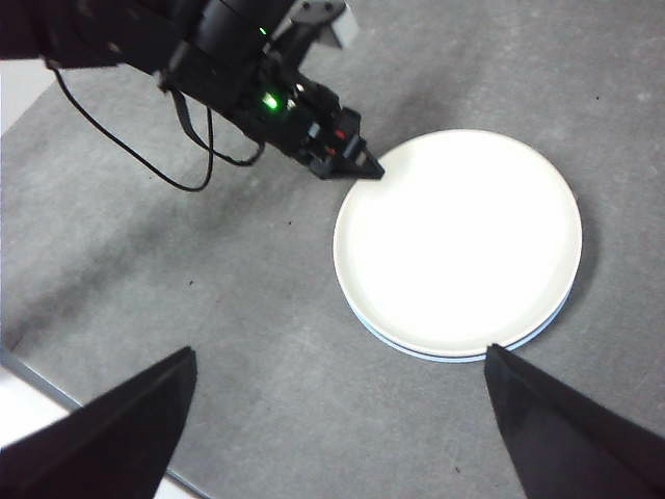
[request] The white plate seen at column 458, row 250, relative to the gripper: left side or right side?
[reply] right
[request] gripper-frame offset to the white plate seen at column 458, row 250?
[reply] 10.7 centimetres right, 8.3 centimetres down and 29.1 centimetres forward
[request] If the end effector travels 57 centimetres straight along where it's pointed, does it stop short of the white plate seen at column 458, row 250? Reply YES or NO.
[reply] NO
